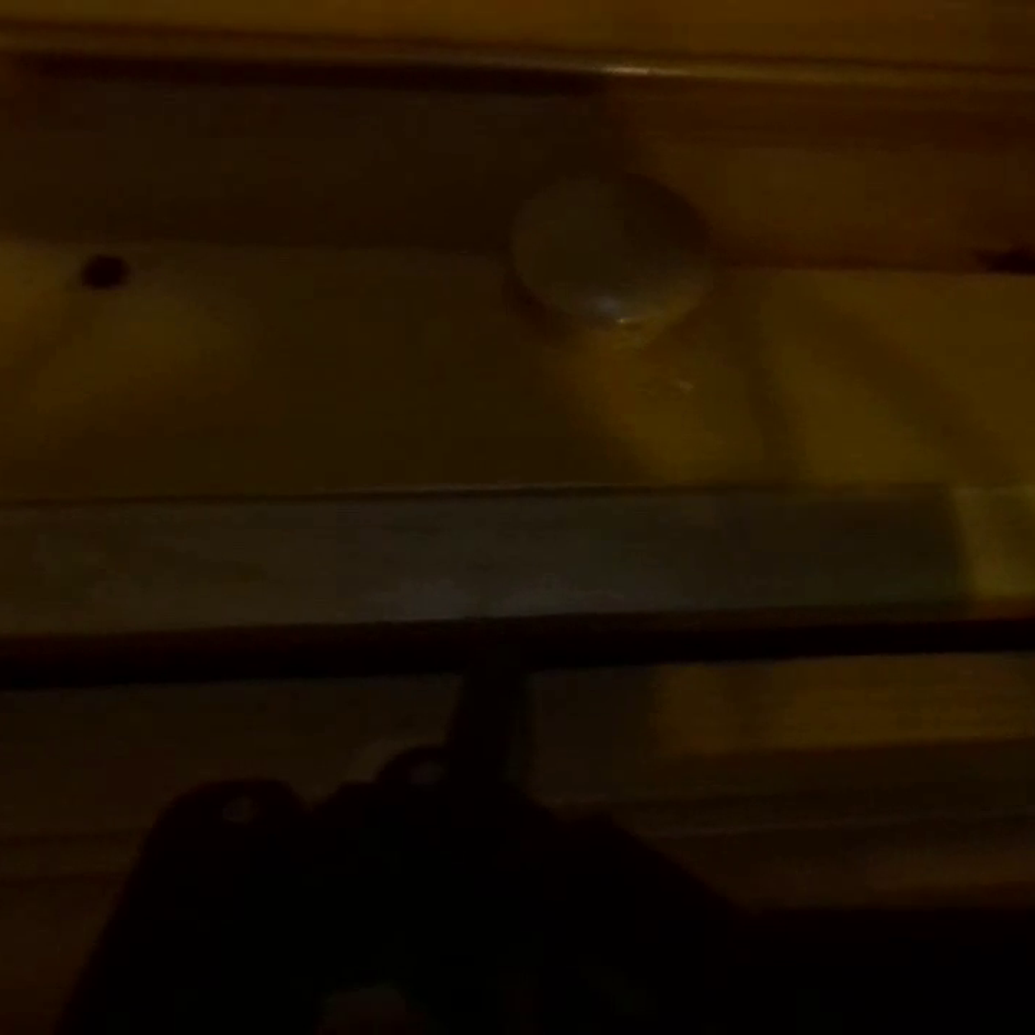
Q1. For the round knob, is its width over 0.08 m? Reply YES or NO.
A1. NO

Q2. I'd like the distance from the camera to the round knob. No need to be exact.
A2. 0.23 m

